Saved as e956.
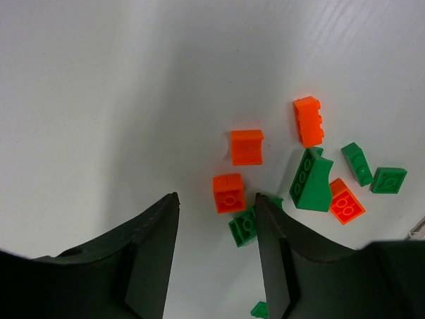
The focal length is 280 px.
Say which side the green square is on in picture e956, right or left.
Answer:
right
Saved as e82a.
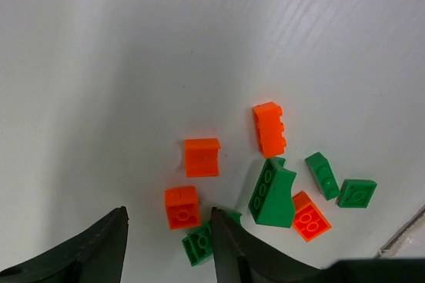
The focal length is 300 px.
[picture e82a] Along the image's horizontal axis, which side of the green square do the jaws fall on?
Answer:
left
